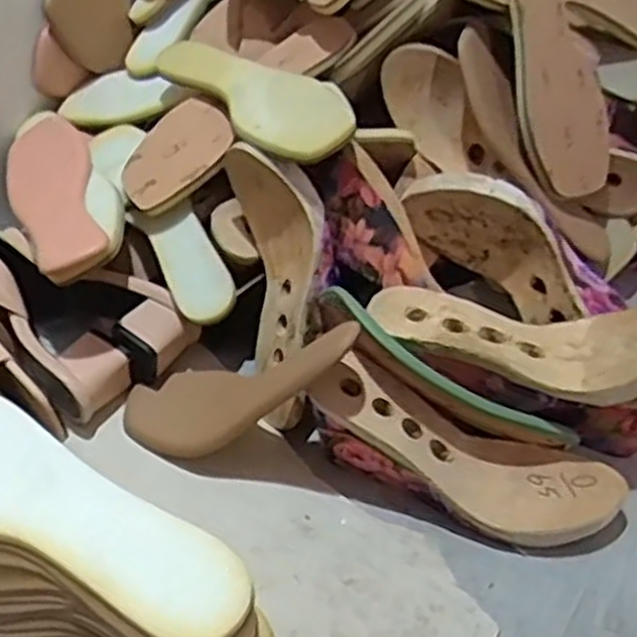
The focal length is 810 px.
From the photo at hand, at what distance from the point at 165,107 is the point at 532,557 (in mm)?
524

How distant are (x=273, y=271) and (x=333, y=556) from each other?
245mm

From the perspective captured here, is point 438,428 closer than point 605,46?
Yes

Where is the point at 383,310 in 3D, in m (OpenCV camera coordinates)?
(0.051, -0.005, 0.653)

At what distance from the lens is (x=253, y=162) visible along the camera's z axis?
663mm

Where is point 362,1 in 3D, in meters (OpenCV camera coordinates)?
(0.038, -0.289, 0.779)

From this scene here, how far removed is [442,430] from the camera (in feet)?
2.078

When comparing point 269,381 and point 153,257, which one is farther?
point 153,257

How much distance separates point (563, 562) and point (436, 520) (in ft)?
0.316

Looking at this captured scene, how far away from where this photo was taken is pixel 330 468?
0.656 meters

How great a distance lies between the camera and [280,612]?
56.5 cm

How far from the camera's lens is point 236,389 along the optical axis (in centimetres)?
65.4

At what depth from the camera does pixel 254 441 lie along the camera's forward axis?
2.183 feet

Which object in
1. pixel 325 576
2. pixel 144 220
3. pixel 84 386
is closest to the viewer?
pixel 325 576

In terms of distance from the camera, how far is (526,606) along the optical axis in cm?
57.7

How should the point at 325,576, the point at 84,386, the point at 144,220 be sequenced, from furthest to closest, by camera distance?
the point at 144,220 → the point at 84,386 → the point at 325,576

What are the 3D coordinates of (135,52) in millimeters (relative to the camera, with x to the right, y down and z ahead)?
(-187, -268, 839)

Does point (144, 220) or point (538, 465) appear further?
point (144, 220)

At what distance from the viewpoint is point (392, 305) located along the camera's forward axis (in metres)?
0.655

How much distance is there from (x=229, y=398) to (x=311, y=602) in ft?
0.566

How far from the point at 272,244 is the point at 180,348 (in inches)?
4.72

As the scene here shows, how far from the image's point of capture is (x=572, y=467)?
63.2cm

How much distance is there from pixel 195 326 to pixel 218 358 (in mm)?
51
